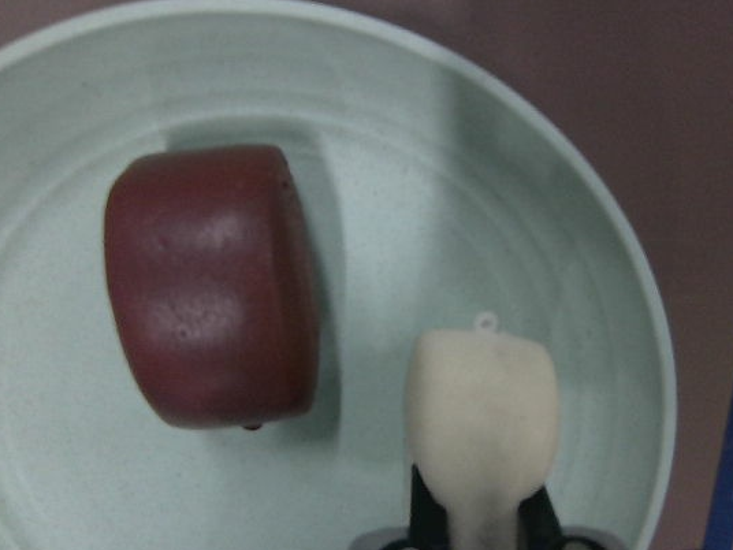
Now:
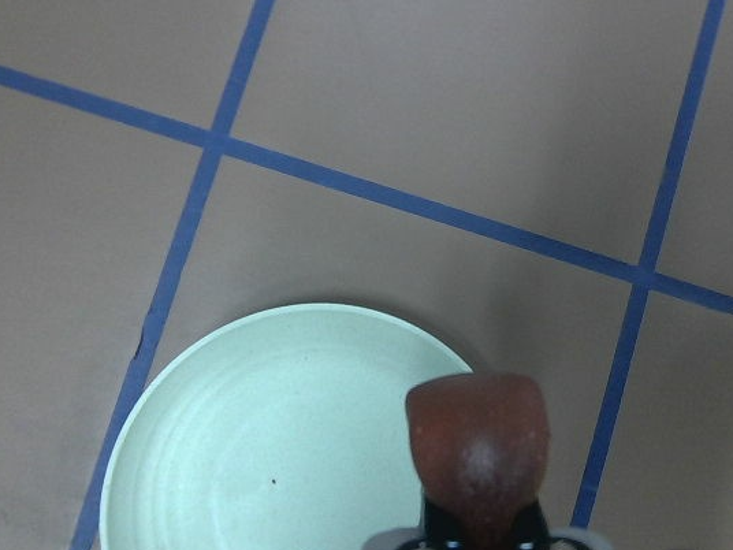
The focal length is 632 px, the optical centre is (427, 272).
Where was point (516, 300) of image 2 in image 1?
out of view
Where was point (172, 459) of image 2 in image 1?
out of view
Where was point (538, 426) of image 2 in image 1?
moved
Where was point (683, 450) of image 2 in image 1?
out of view
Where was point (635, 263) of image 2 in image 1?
out of view
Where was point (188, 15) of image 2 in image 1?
out of view
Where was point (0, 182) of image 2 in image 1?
out of view
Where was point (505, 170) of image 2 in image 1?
out of view
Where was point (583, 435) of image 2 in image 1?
out of view
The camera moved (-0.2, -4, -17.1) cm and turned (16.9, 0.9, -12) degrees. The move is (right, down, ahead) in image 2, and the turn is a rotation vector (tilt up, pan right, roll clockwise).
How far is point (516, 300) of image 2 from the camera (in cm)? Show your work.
Same point in image 1: out of view, so can't triangulate
Depth by eye ≈ 34.0 cm
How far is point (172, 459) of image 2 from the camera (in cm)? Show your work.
Same point in image 1: out of view, so can't triangulate
Depth by eye ≈ 31.1 cm
